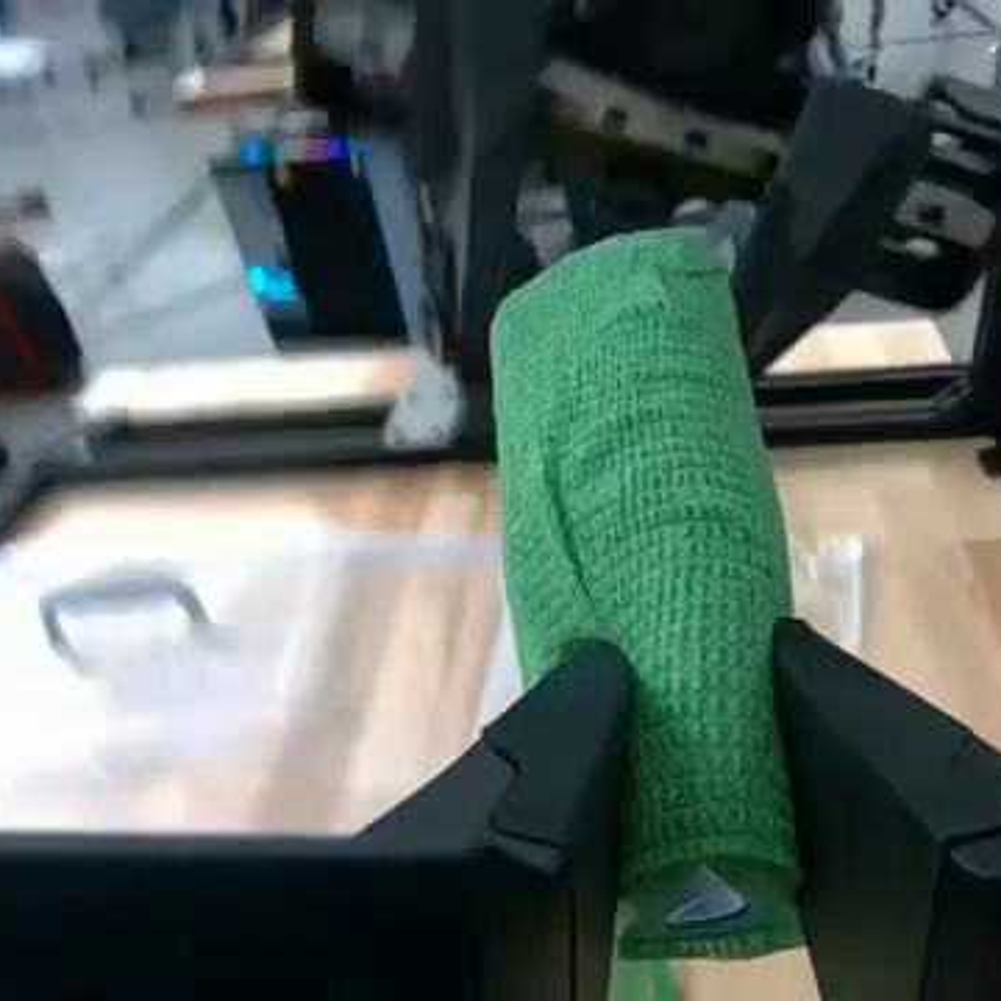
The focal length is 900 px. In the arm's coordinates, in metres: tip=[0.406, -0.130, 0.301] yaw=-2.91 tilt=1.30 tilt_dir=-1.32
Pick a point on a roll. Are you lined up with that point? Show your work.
Roll: at (638, 474)
Spot straight below the gripper: (684, 664)
Gap right in the image ≈ -0.005 m
Gap up in the image ≈ 0.019 m
Image right, in the arm's axes = (cos(yaw), sin(yaw)) = (cos(-2.91), sin(-2.91)) = (-0.973, -0.230)
Image up, in the arm's axes = (-sin(yaw), cos(yaw)) = (0.230, -0.973)
Move = gap right · image right + gap up · image up = -0.005 · (-0.973, -0.230) + 0.019 · (0.230, -0.973) = (0.009, -0.017) m
New position = tip + move = (0.406, -0.130) + (0.009, -0.017) = (0.415, -0.147) m
Length of the move = √(0.009² + (-0.017)²) = 0.019 m
Lined up (within 0.02 m)? 0.019 < 0.02, so yes
